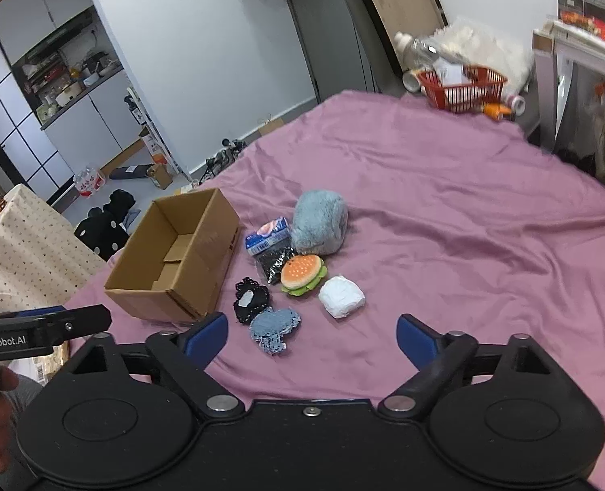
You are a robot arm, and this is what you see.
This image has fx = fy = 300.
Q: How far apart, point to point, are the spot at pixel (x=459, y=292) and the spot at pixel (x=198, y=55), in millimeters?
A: 1451
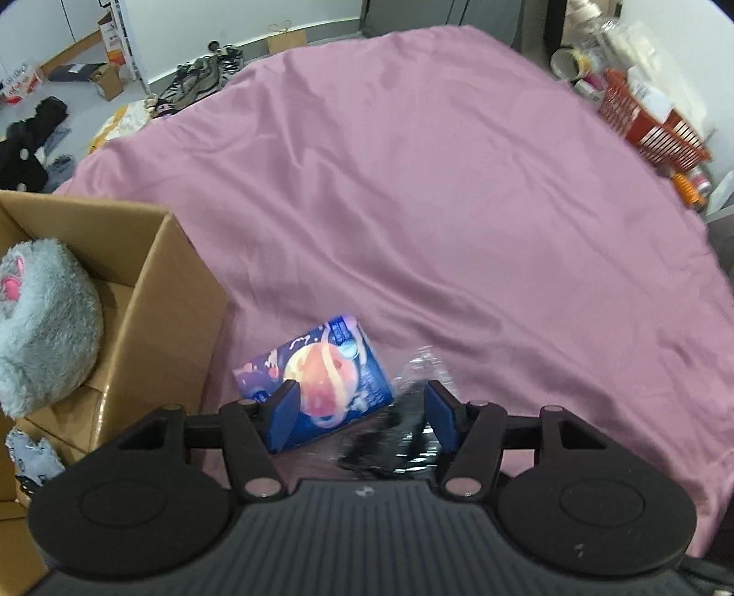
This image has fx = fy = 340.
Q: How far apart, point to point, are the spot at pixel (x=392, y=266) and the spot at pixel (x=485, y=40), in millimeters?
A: 399
